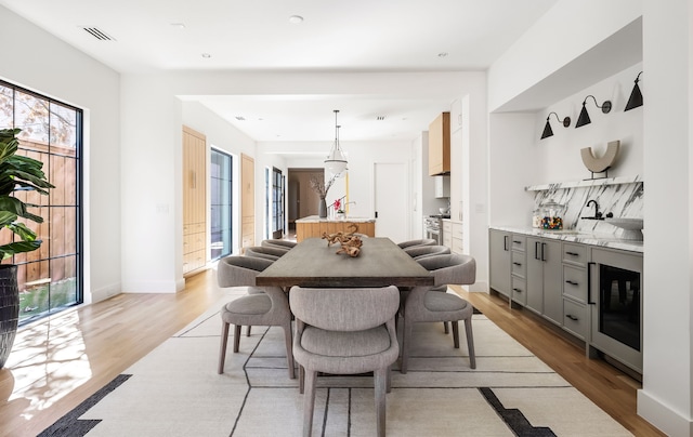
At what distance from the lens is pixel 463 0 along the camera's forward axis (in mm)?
3143

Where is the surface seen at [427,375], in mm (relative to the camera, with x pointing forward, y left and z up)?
(2455, -519, -1013)

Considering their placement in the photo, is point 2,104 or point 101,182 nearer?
point 2,104

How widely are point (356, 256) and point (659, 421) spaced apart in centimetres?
183

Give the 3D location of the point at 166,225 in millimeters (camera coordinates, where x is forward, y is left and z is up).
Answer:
(4879, 2303, -90)

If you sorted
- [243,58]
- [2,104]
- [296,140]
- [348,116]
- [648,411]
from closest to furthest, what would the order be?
[648,411] < [2,104] < [243,58] < [348,116] < [296,140]

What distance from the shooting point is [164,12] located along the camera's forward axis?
335 cm

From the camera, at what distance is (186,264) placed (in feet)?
19.4

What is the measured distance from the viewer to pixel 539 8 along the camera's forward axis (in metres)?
3.31

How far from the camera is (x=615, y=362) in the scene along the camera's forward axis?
263 centimetres

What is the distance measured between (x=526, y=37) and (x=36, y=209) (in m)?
5.06

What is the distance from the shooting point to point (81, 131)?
424 cm

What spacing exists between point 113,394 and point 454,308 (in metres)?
2.12

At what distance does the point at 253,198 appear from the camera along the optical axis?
944 cm

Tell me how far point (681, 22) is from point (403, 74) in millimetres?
3301

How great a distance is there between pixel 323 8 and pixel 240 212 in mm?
5703

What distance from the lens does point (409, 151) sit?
31.4 ft

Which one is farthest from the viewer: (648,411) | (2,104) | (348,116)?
(348,116)

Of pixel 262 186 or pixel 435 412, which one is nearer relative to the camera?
pixel 435 412

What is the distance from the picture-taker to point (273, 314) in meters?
2.34

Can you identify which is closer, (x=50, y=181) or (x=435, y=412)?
(x=435, y=412)

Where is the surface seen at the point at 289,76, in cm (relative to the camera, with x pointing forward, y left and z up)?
(479, 71, 179)

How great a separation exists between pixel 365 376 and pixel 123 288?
3.86 m
